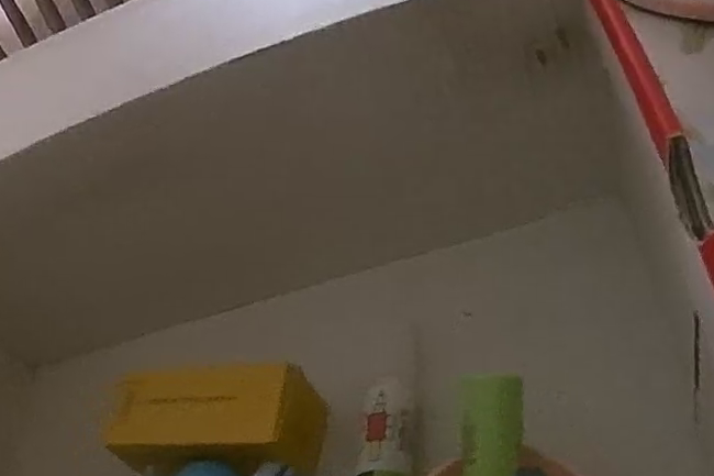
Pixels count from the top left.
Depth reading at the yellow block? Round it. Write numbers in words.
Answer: Twenty-five centimetres.
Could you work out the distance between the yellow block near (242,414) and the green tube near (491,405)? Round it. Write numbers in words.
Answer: Eight centimetres.
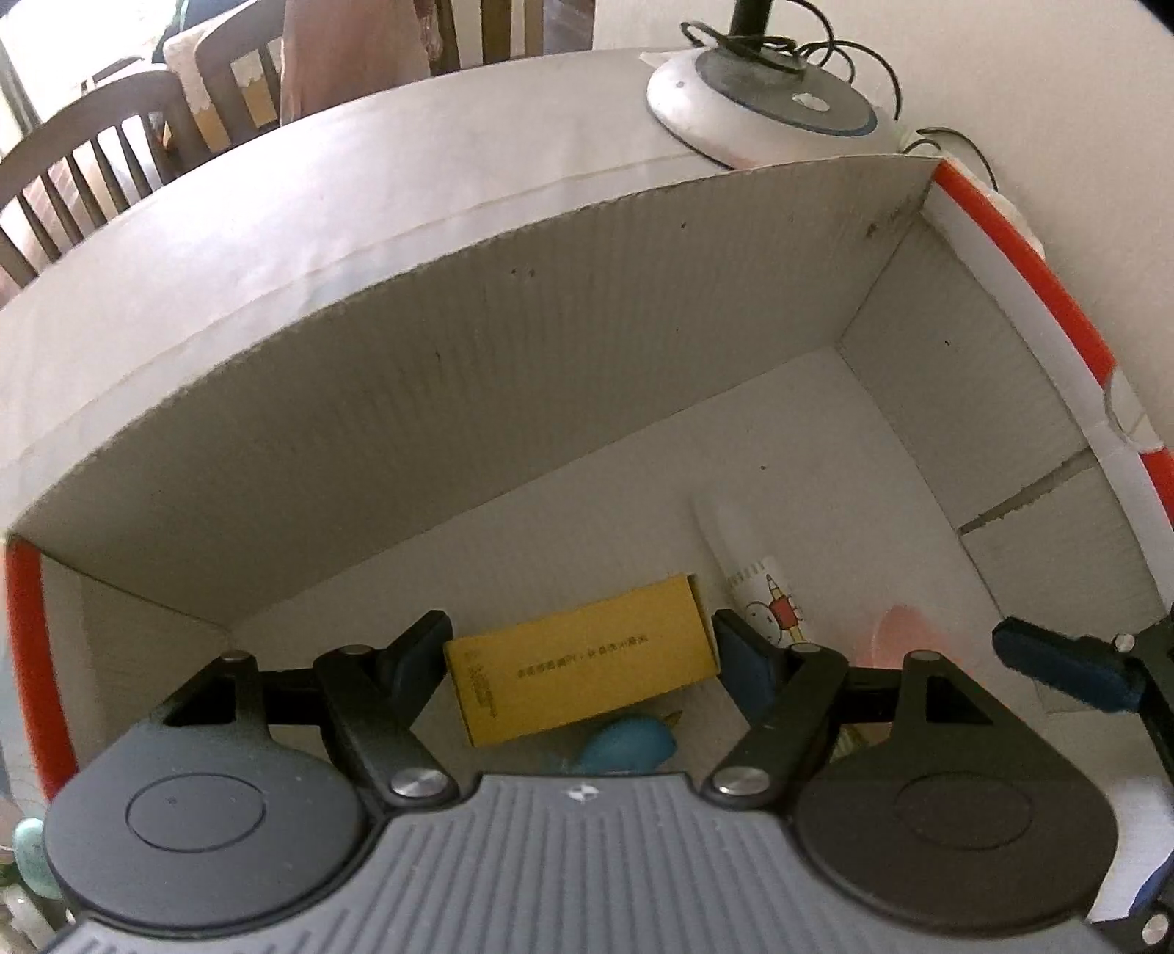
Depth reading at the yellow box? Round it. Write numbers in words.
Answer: Fourteen centimetres.
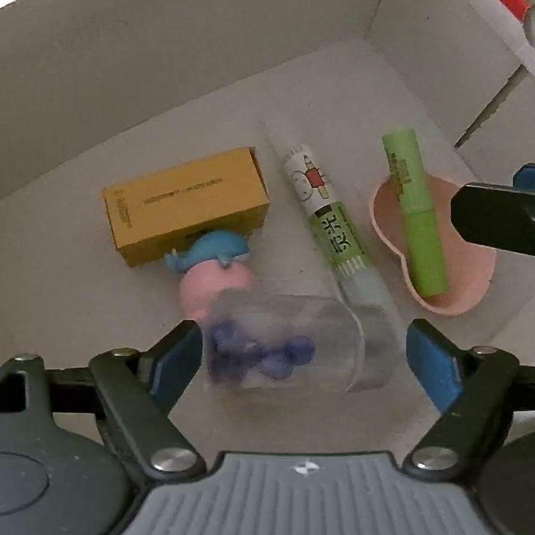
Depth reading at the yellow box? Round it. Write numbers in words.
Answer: Eighteen centimetres.
